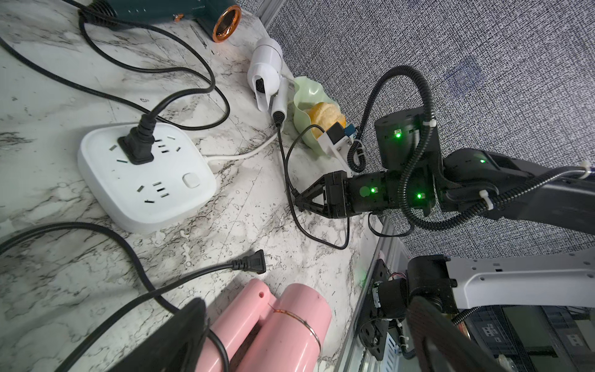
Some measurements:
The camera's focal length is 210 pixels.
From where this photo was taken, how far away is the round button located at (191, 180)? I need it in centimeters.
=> ~22.3 cm
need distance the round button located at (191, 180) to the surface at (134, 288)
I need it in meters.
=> ~0.102 m
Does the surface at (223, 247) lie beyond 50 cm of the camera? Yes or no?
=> no
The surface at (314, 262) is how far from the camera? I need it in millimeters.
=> ~349 mm
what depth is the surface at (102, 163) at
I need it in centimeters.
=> ~17.4 cm
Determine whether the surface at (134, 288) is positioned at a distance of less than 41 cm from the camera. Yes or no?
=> yes
